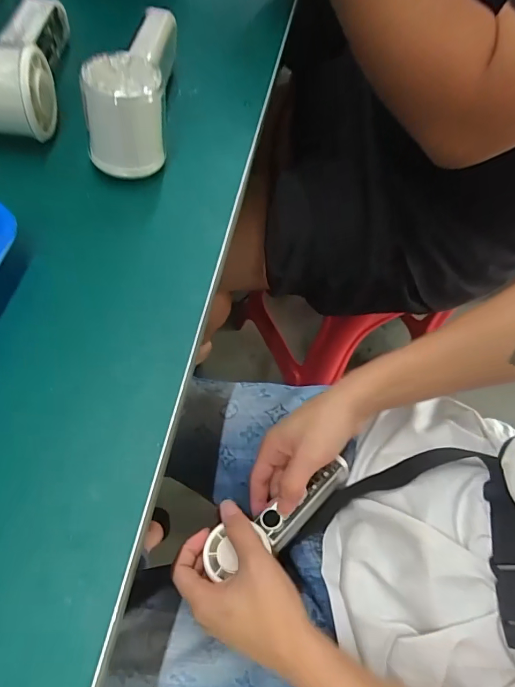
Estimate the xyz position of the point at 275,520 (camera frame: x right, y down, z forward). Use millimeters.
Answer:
(15, 154, 348)

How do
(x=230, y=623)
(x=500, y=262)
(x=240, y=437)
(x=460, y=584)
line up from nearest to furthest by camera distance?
(x=230, y=623) → (x=460, y=584) → (x=240, y=437) → (x=500, y=262)

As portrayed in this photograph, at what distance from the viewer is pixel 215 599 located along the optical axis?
0.928 ft

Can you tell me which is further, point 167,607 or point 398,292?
point 398,292

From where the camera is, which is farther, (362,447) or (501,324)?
(362,447)

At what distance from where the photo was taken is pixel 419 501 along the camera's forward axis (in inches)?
13.58

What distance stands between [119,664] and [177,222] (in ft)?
1.253

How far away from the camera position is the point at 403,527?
33.5 cm

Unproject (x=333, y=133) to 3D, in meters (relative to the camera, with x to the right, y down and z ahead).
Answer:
(0.098, -0.279, 0.623)

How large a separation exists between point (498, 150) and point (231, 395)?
33.2 centimetres

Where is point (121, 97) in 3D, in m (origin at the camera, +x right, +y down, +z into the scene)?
(-0.088, -0.153, 0.277)

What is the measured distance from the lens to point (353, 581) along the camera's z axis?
13.47 inches

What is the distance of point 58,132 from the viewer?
0.334 meters

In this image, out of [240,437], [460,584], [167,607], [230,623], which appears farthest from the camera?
[240,437]

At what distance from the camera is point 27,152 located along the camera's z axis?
319mm

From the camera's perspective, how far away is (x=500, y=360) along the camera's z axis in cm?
36.3

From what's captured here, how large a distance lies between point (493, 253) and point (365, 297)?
0.504ft

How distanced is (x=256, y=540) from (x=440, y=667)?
0.154 meters

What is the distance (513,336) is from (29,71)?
1.344 ft

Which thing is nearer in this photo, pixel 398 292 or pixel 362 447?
pixel 362 447

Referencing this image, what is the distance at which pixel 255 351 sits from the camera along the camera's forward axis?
1116 mm

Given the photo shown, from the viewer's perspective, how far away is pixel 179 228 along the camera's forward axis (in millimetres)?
345

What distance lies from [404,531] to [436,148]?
1.063 feet
